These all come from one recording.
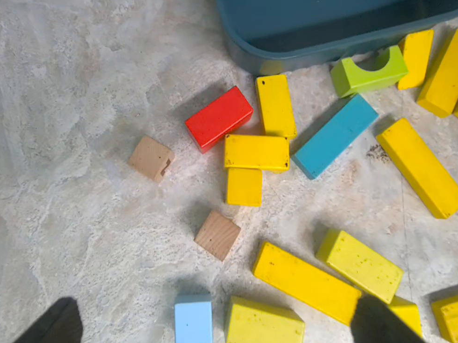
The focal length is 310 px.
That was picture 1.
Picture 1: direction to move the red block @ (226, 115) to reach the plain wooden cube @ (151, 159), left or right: left
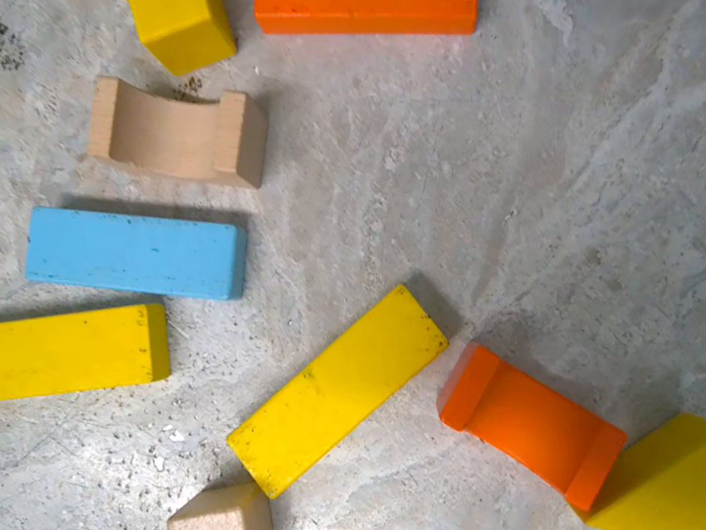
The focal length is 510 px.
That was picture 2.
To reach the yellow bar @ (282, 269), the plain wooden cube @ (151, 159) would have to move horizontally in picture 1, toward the right.
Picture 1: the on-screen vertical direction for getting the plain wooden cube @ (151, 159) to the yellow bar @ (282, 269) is down
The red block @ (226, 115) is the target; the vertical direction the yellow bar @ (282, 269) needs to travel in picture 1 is up.
